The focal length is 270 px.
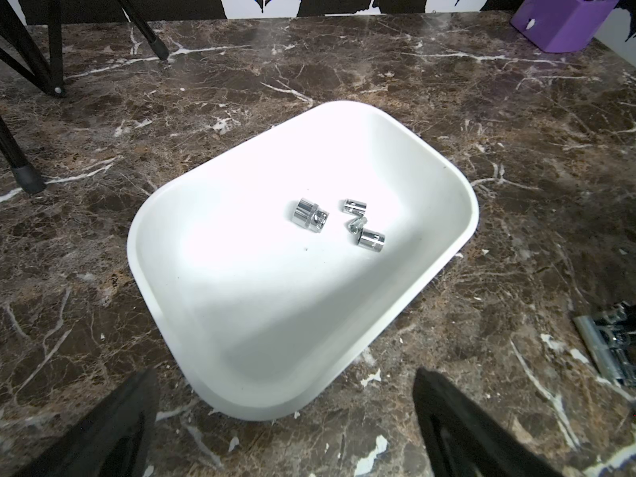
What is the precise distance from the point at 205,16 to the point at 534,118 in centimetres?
53.3

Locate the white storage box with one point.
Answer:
(245, 297)

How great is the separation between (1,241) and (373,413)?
33.5 cm

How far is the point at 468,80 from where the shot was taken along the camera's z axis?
1.400ft

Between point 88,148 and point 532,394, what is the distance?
1.506 feet

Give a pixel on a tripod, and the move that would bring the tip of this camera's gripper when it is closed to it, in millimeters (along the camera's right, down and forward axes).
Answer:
[18,165], offset (-259, -110, 115)

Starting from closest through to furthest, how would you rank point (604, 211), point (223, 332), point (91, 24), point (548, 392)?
point (223, 332), point (548, 392), point (604, 211), point (91, 24)

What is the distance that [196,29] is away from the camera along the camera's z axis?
400 millimetres

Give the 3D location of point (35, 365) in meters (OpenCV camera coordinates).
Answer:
(-0.202, 0.085, 0.172)

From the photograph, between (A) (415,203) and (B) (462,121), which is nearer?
(A) (415,203)

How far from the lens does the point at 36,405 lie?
16.3cm

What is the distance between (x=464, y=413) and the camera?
78 mm

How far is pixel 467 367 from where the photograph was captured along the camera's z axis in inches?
8.90

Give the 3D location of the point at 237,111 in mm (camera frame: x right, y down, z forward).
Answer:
(-102, -150, 324)

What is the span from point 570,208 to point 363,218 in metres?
0.24

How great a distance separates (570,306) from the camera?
26.8 cm

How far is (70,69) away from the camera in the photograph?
0.32m

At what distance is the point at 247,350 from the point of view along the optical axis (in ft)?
0.65

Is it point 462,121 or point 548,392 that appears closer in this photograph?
point 548,392
